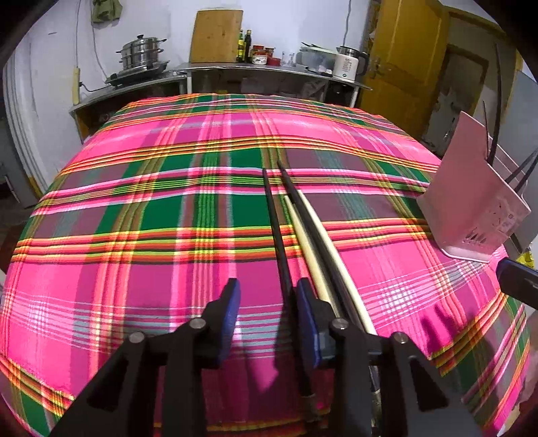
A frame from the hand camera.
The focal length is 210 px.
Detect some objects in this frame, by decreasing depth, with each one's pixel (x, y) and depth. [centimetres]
small jar: [272, 61], 103.0 cm
small jar: [258, 57], 99.9 cm
cream chopstick: [321, 286], 12.8 cm
black chopstick: [304, 384], 9.0 cm

